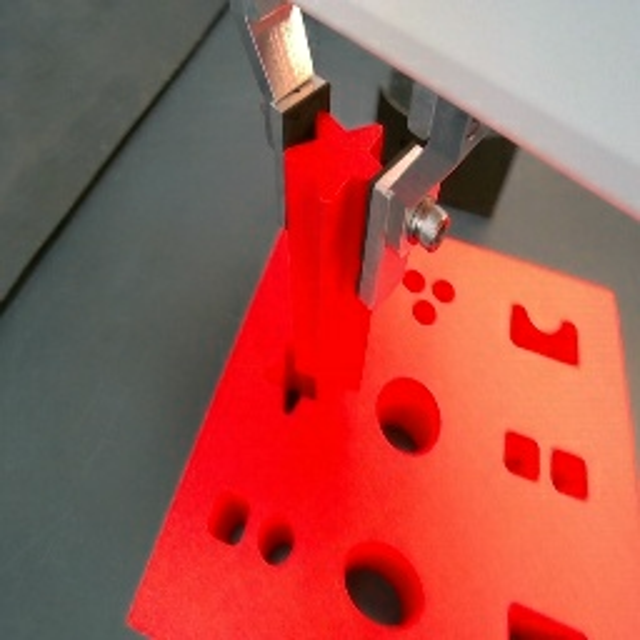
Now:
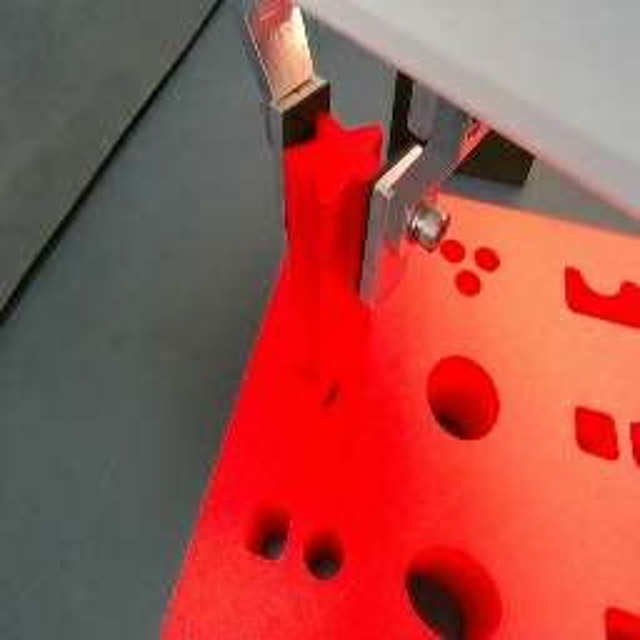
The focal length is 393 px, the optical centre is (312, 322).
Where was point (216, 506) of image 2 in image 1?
[186, 494]
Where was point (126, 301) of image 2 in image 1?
[118, 300]
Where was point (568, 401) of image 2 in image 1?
[501, 425]
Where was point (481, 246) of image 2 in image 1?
[440, 278]
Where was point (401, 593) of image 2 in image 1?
[339, 580]
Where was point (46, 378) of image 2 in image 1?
[41, 367]
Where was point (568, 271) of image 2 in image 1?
[515, 307]
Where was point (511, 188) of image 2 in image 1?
[478, 219]
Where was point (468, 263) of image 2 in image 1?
[427, 294]
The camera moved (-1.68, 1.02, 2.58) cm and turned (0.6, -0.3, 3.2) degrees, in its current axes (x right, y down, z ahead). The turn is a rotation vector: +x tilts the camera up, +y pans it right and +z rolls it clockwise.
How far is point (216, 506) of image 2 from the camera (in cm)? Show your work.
Same point in image 1: (186, 494)
Lens distortion: small, but non-square pixels can throw off triangulation
Estimated depth ≈ 17.3 cm
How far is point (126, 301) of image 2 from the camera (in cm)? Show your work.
Same point in image 1: (118, 300)
Lens distortion: small
With the camera's turn undone = (118, 300) rotated by (-0.6, 0.3, -3.2) degrees = (120, 315)
Shift in y = 315 − 301 = 14 px
Pixels from centre = 315 − 322 = -7 px
Depth = (focal length × move down − pixels from centre × move ahead) ÷ shift = (393 × 1.02 − (-7) × 2.58) ÷ 14 = (400.86 − (-18.06)) ÷ 14 = 418.92 ÷ 14 = 29.9 cm
